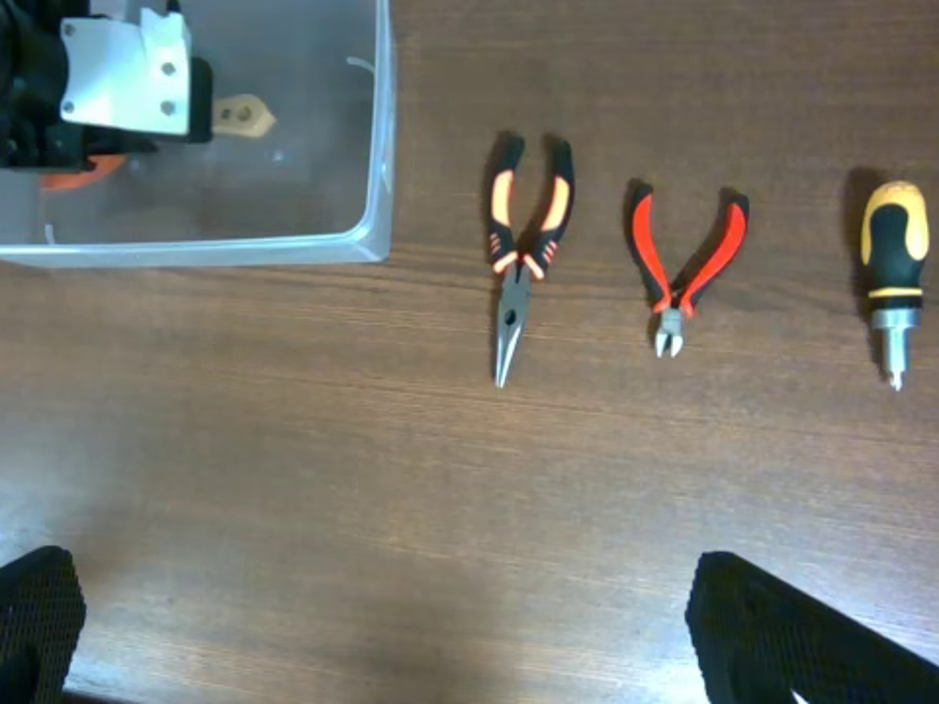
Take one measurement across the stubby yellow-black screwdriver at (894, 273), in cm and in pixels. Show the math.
Real size ≈ 12.1 cm
Edges: (894, 182), (894, 388)
Apparent size = 388 − 182 = 206 px
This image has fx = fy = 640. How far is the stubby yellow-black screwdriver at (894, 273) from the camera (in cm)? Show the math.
Depth = focal length × real size / apparent size = 640 × 12.1 / 206 = 37.6 cm
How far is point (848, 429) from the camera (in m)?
0.38
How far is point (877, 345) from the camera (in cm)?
38.3
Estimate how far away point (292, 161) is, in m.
0.47
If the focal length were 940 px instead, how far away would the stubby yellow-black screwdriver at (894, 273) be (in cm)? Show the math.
Depth = focal length × real size / apparent size = 940 × 12.1 / 206 = 55.2 cm
